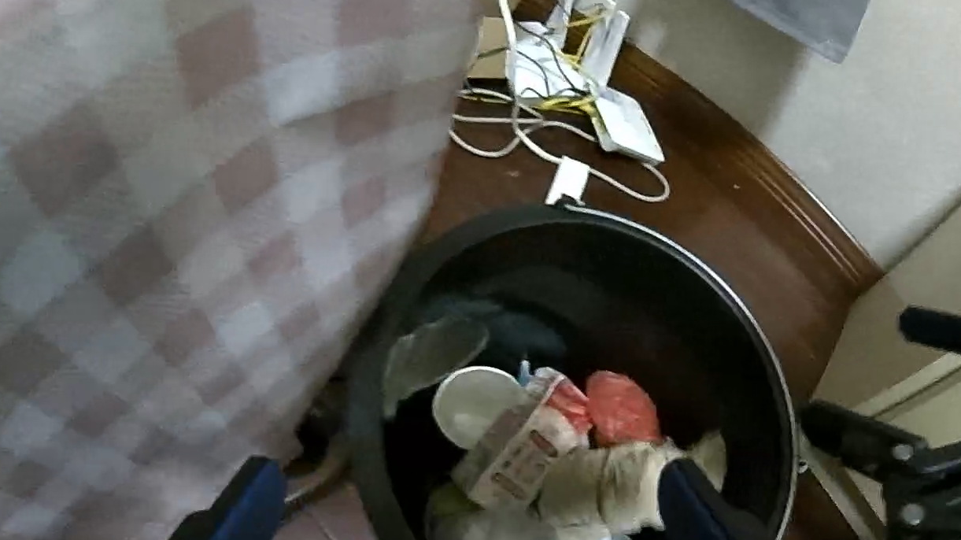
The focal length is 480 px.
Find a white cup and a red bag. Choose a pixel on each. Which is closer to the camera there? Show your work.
White cup: pixel (473, 403), depth ≈ 37.4 cm
Red bag: pixel (622, 411), depth ≈ 31.4 cm
Comparison: 31.4 < 37.4
Answer: red bag
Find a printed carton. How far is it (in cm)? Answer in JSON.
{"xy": [520, 454], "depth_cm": 32.7}
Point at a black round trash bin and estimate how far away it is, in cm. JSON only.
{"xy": [559, 222], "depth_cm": 25.5}
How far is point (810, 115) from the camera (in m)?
0.531
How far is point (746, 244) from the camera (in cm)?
61.3
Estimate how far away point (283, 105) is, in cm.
7.9
